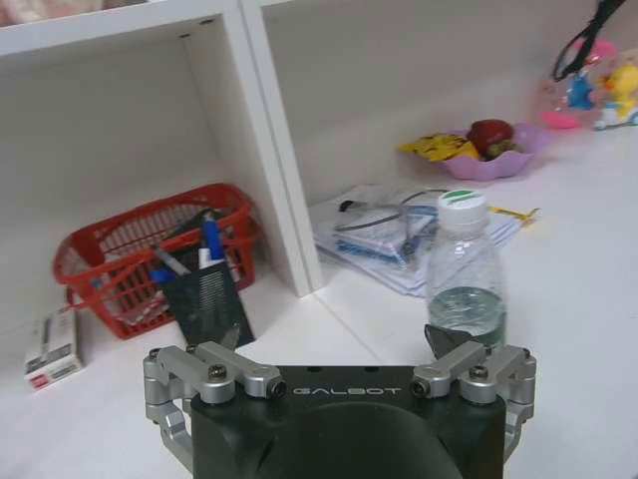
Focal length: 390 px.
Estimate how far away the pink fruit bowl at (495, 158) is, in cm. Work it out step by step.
Physical span ≈ 18.2 cm
Endpoints: (458, 178), (548, 132)
Apparent span = √((548 − 458)² + (178 − 132)²) = 101 px
Distance = focal length × physical span / apparent span = 390 × 18.2 / 101 = 70.3 cm
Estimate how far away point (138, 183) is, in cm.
59.6
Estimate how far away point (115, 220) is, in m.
0.59
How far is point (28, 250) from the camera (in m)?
0.56
